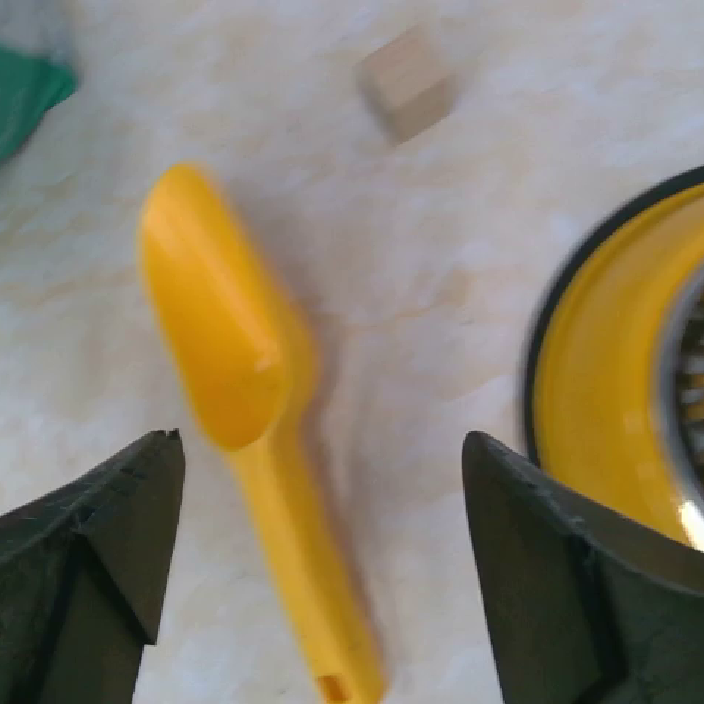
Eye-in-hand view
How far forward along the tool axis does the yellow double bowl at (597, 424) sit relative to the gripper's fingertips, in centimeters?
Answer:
4.9
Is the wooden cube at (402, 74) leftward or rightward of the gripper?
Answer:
right
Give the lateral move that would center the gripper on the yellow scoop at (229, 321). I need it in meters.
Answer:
0.039 left
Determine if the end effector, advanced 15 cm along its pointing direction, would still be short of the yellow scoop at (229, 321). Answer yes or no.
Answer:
no
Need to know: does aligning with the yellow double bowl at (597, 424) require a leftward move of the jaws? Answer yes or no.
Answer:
no
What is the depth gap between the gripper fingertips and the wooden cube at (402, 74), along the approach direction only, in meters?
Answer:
0.189
